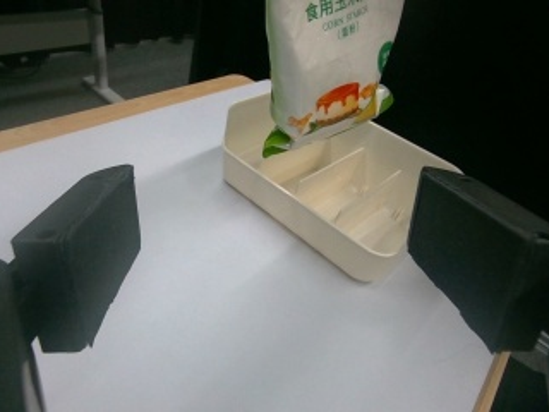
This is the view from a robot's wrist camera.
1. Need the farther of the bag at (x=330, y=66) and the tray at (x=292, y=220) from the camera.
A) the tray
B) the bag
A)
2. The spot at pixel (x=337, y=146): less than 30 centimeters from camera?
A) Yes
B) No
B)
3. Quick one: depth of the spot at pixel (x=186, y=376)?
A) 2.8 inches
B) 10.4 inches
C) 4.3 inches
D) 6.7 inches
B)
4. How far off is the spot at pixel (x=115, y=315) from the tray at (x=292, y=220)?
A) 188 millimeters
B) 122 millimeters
A)
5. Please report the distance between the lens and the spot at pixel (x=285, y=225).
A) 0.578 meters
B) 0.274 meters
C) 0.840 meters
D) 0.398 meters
D)
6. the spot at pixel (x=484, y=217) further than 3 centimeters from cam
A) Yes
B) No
A)
